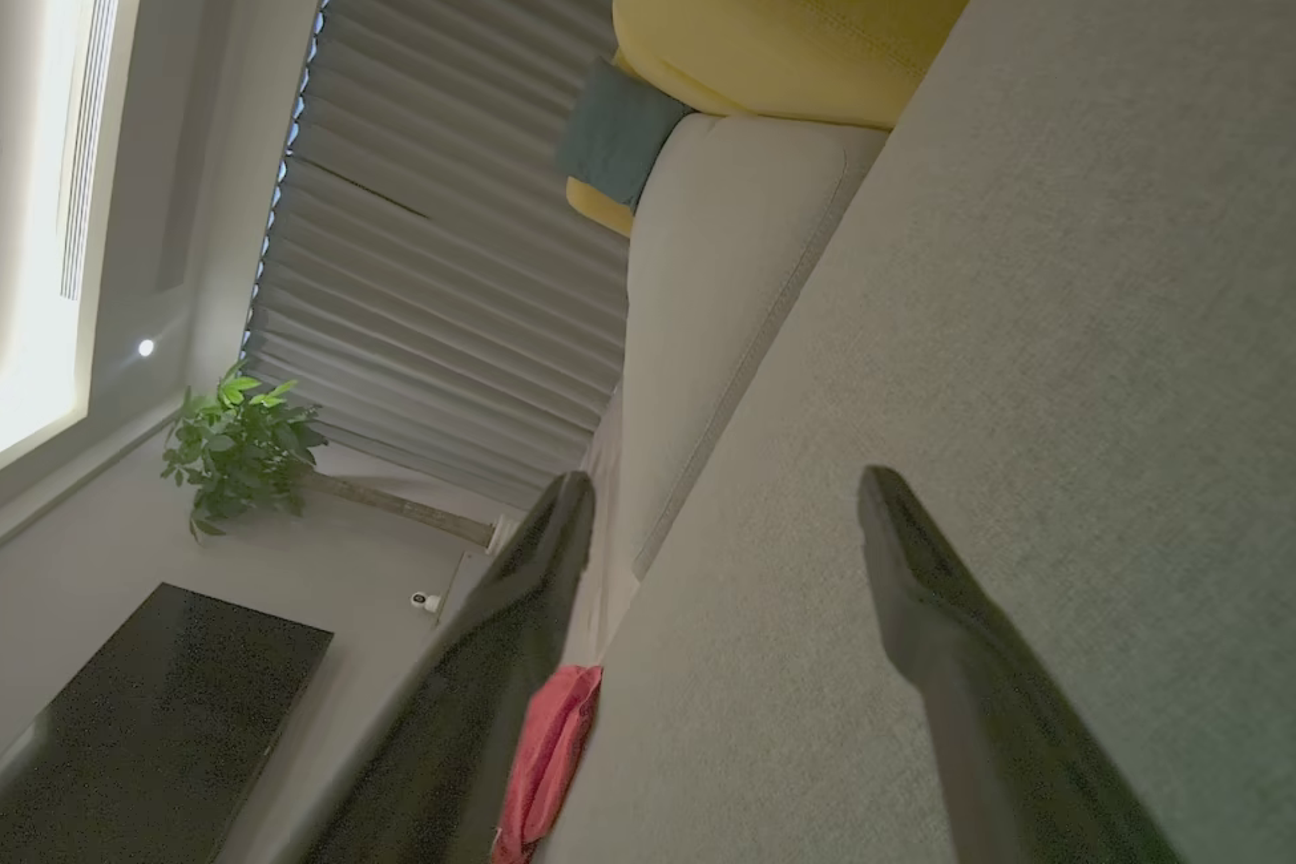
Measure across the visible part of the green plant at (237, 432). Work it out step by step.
Real size ≈ 65.9 cm
Edges: (223, 378), (256, 505)
Size in the image = sqrt((256 - 223)^2 + (505 - 378)^2) = 131 px
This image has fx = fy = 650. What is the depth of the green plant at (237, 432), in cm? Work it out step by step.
Depth = focal length * real size / size in the image = 650 * 65.9 / 131 = 327.0 cm
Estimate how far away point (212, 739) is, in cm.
228.8
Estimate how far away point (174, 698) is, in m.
2.34
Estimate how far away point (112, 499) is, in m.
2.96
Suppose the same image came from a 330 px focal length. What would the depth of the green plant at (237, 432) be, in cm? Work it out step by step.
Depth = focal length * real size / size in the image = 330 * 65.9 / 131 = 166.0 cm
